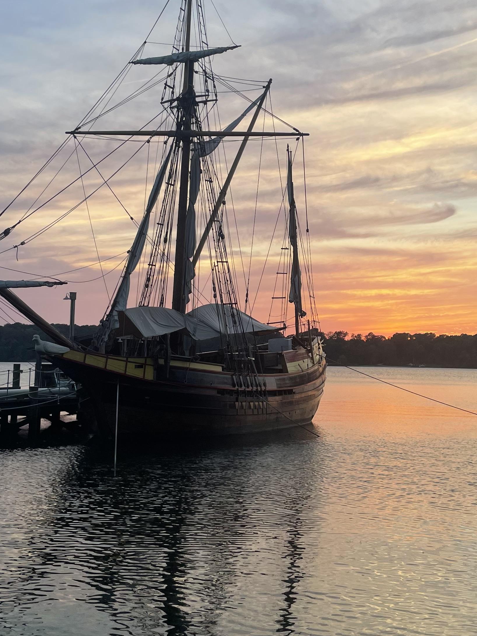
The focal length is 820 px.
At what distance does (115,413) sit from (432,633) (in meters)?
29.3

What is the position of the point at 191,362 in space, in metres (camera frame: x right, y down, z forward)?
(-2.59, 2.40, 46.24)

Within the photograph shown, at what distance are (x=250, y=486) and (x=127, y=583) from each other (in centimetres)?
1577

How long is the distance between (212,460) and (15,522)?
54.4 feet

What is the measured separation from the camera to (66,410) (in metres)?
56.9

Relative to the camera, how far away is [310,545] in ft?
79.9

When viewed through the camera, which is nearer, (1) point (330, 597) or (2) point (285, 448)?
(1) point (330, 597)

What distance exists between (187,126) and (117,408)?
66.7 ft

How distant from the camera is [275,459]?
147 feet

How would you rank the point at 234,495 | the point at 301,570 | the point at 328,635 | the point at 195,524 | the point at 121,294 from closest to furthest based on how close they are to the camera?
the point at 328,635
the point at 301,570
the point at 195,524
the point at 234,495
the point at 121,294

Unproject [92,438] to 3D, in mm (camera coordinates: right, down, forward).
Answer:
(-9372, 7664, 54538)

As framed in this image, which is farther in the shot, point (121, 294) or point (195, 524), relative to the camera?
point (121, 294)

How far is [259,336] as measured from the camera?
63043mm

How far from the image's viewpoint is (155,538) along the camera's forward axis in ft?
80.1

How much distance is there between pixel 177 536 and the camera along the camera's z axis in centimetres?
2475

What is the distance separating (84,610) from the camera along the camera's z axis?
17.6m

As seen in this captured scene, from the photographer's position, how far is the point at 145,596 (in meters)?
18.7

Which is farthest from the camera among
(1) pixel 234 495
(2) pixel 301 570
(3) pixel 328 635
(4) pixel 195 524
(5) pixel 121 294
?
(5) pixel 121 294

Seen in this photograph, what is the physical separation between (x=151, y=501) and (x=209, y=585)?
11.1 m

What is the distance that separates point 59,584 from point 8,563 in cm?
243

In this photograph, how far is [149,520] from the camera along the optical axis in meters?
27.0

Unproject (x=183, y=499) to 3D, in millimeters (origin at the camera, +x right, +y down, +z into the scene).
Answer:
(-1960, 6571, 30845)

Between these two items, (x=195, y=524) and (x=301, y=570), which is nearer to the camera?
(x=301, y=570)
